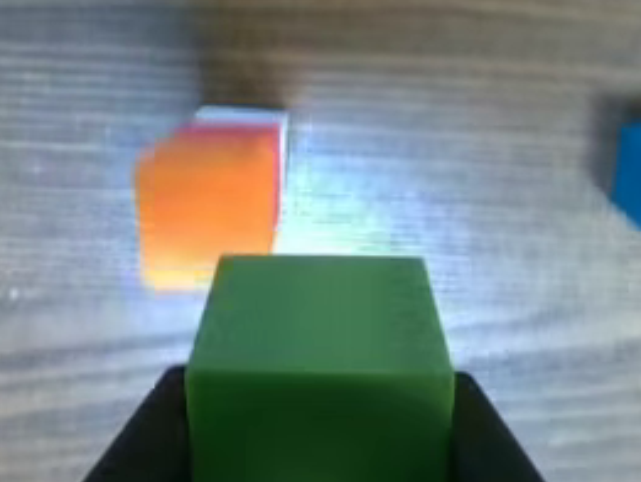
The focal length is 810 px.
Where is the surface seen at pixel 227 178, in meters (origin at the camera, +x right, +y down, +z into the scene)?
(-0.020, -0.014, 0.170)

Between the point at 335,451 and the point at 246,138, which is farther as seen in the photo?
the point at 246,138

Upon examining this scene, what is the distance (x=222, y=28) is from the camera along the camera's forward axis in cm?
22.8

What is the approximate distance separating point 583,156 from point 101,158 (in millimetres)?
144

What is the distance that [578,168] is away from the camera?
0.241 metres

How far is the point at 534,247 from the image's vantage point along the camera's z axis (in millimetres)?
248

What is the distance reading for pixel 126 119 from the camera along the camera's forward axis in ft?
0.774

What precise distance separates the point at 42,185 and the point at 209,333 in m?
0.171

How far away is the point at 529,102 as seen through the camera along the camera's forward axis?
0.769 feet

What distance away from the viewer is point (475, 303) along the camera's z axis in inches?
10.00

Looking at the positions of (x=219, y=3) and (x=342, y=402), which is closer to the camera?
(x=342, y=402)

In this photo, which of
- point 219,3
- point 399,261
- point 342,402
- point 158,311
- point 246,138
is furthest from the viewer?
point 158,311

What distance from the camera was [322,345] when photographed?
89 millimetres

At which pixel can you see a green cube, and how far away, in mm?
(318,382), 85 mm

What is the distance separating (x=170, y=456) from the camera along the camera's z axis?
82mm

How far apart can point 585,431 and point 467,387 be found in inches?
7.52

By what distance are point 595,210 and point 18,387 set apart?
19.0 cm

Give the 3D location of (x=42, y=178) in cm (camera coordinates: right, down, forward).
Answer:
(-8.4, -1.9, 24.1)

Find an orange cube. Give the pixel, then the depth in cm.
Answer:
[207,202], 17.1 cm
